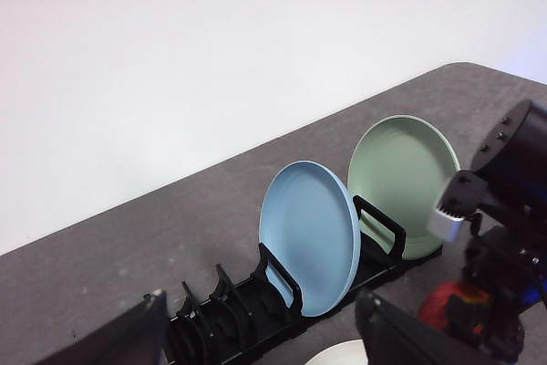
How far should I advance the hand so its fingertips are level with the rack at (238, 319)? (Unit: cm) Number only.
35.9
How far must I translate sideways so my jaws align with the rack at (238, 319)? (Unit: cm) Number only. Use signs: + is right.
-3.2
